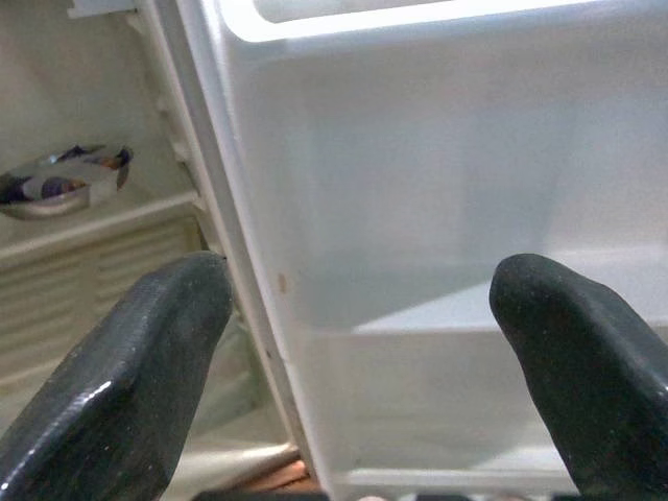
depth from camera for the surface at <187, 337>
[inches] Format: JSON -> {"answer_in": 3.0}
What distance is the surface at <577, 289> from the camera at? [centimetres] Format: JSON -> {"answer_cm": 7.5}
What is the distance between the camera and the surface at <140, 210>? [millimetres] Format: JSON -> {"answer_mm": 440}
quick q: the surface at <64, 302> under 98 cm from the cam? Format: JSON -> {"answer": true}
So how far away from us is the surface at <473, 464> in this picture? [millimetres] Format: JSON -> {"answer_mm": 451}
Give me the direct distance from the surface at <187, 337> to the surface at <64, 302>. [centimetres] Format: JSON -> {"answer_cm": 59.5}
